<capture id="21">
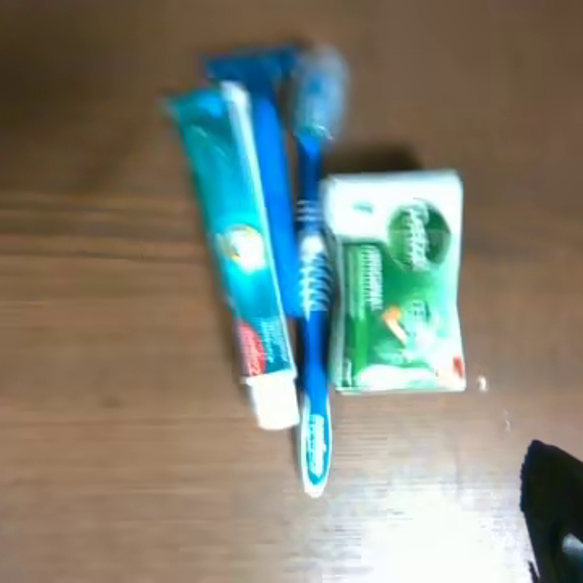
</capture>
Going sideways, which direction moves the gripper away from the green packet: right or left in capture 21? left
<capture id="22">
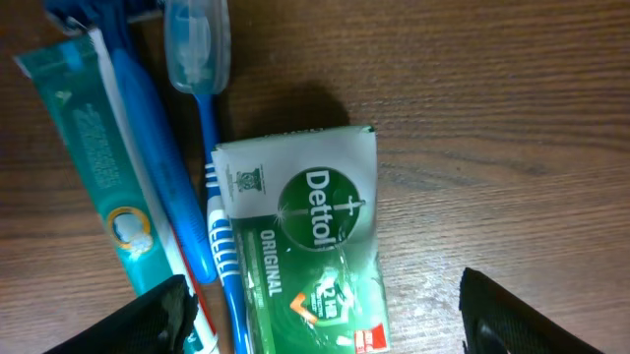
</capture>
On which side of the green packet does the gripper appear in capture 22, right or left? right
